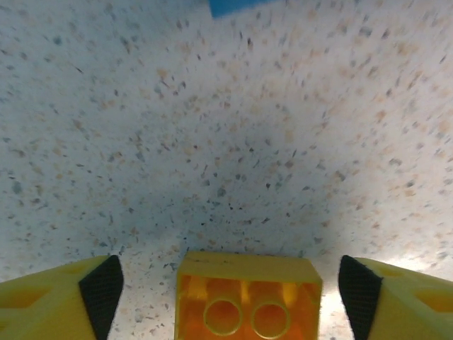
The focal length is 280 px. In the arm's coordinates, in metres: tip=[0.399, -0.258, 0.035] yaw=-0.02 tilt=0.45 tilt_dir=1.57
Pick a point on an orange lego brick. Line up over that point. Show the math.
Orange lego brick: pixel (235, 297)
Where the gripper would land: (230, 270)
Gap right in the image ≈ 0.002 m
Gap up in the image ≈ -0.008 m
Image right, in the arm's axes = (cos(yaw), sin(yaw)) = (cos(-0.02), sin(-0.02)) = (1.000, -0.020)
Image up, in the arm's axes = (-sin(yaw), cos(yaw)) = (0.020, 1.000)
Move = gap right · image right + gap up · image up = 0.002 · (1.000, -0.020) + (-0.008) · (0.020, 1.000) = (0.002, -0.008) m
Goal = tip + move = (0.399, -0.258) + (0.002, -0.008) = (0.401, -0.266) m
Distance to move = √(0.002² + (-0.008)²) = 0.008 m
Already lined up (within 0.02 m)? 0.008 < 0.02, so yes
